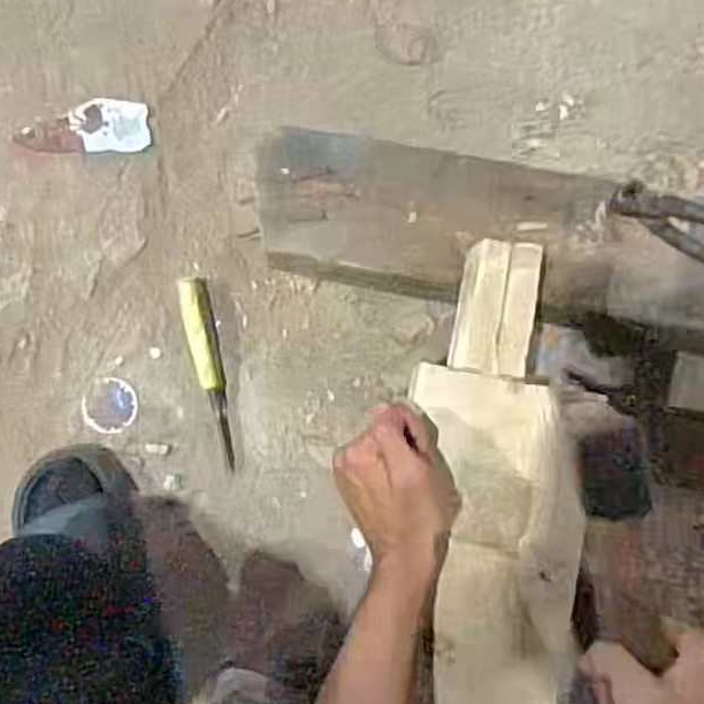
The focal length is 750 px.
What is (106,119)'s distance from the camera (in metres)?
0.727

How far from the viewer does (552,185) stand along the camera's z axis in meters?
0.666

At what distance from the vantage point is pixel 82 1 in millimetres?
747

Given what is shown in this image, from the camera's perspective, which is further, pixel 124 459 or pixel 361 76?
pixel 361 76

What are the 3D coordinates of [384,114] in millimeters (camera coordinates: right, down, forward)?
(23, -231, 764)

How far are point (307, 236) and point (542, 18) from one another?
330 millimetres

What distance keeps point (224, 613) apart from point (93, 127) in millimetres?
488

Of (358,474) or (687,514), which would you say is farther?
(687,514)

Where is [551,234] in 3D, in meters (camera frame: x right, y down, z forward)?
(0.156, -0.096, 0.672)

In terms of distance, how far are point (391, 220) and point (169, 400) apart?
267mm

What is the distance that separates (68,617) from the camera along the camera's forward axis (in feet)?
1.414

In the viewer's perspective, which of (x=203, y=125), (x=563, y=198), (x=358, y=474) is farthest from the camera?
(x=203, y=125)

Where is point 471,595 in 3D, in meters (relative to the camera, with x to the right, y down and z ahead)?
(0.081, 0.182, 0.581)

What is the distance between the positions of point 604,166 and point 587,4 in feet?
0.536

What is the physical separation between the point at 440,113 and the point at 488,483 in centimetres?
37.0

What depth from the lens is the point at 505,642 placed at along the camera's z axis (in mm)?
577

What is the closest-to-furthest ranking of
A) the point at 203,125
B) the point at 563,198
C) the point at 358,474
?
the point at 358,474
the point at 563,198
the point at 203,125

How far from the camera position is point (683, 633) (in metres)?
0.467

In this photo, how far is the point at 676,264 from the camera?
0.674 meters

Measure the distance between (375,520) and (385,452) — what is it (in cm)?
4.7

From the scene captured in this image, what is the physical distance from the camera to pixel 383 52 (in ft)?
2.536

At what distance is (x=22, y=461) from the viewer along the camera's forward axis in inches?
26.98
